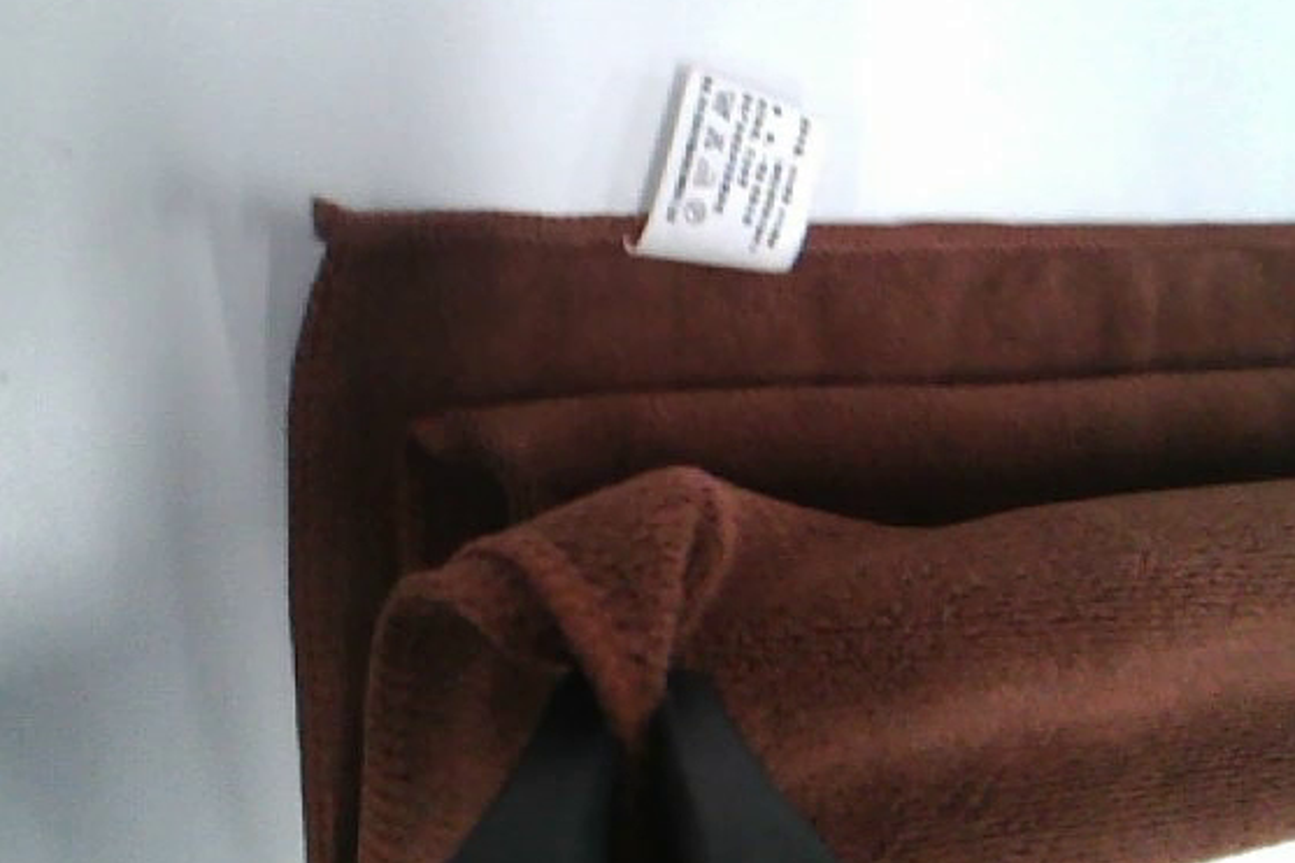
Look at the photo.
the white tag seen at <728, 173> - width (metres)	0.029
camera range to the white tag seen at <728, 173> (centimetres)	20.4
